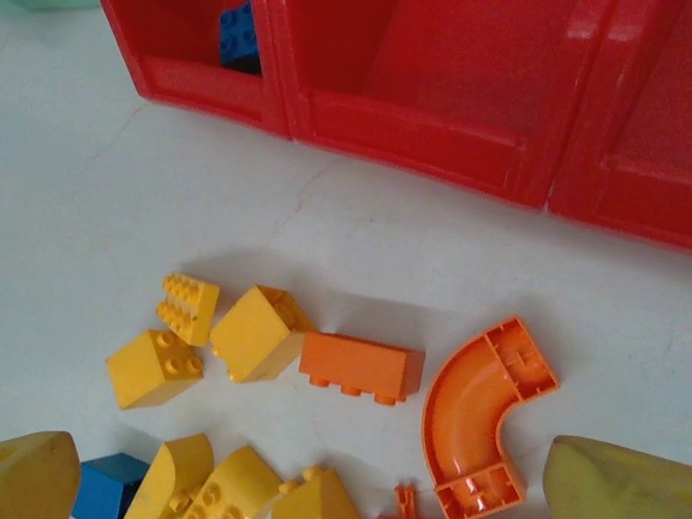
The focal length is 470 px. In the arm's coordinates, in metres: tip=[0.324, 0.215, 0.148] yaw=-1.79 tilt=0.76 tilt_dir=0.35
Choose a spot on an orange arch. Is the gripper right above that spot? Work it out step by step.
Orange arch: pixel (497, 373)
Going straight down, the gripper lands at: (442, 406)
Error right in the image: about 0.023 m
Error up in the image: about 0.014 m
Image right, in the arm's axes = (cos(yaw), sin(yaw)) = (cos(-1.79), sin(-1.79)) = (-0.217, -0.976)
Image up, in the arm's axes = (-sin(yaw), cos(yaw)) = (0.976, -0.217)
Move = error right * image right + error up * image up = 0.023 * (-0.217, -0.976) + 0.014 * (0.976, -0.217) = (0.009, -0.025) m
New position = tip + move = (0.324, 0.215) + (0.009, -0.025) = (0.333, 0.190) m
Distance to move = sqrt(0.009^2 + (-0.025)^2) = 0.027 m
Lined up (within 0.02 m)? 0.027 >= 0.02, so no
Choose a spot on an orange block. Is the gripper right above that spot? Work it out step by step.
Orange block: pixel (386, 371)
Going straight down, the gripper lands at: (442, 406)
Error right in the image: about -0.018 m
Error up in the image: about 0.015 m
Image right, in the arm's axes = (cos(yaw), sin(yaw)) = (cos(-1.79), sin(-1.79)) = (-0.217, -0.976)
Image up, in the arm's axes = (-sin(yaw), cos(yaw)) = (0.976, -0.217)
Move = error right * image right + error up * image up = -0.018 * (-0.217, -0.976) + 0.015 * (0.976, -0.217) = (0.019, 0.014) m
New position = tip + move = (0.324, 0.215) + (0.019, 0.014) = (0.343, 0.229) m
Distance to move = sqrt(0.019^2 + 0.014^2) = 0.024 m
Lined up (within 0.02 m)? 0.024 >= 0.02, so no
